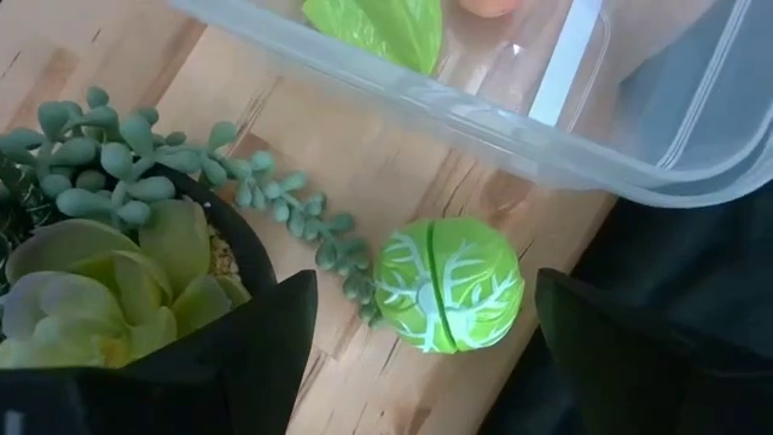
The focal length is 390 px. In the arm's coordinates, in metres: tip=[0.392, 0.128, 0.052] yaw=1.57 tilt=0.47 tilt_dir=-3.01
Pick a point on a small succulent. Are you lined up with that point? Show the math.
Small succulent: at (109, 230)
Where the gripper would land: (430, 280)
Gap right in the image ≈ -0.084 m
Gap up in the image ≈ 0.014 m
Image right, in the arm's axes = (cos(yaw), sin(yaw)) = (cos(1.57), sin(1.57)) = (0.001, 1.000)
Image up, in the arm's axes = (-sin(yaw), cos(yaw)) = (-1.000, 0.001)
Move = gap right × image right + gap up × image up = -0.084 × (0.001, 1.000) + 0.014 × (-1.000, 0.001) = (-0.014, -0.084) m
Target = tip + move = (0.392, 0.128) + (-0.014, -0.084) = (0.378, 0.044) m
Length of the move = √((-0.014)² + (-0.084)²) = 0.085 m
Lined up (within 0.02 m)? 0.085 ≥ 0.02, so no
